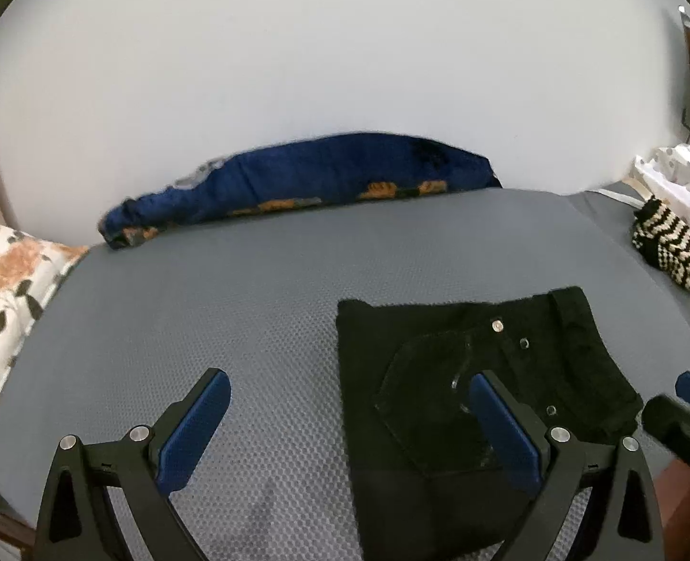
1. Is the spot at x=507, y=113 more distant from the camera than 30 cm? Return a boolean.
True
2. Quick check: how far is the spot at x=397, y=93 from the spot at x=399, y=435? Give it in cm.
58.3
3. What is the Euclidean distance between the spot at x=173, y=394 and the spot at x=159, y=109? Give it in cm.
54.9
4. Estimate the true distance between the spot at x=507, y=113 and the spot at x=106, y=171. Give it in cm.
94.9
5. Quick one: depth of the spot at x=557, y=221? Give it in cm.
49.5
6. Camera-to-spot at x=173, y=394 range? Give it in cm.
27.4
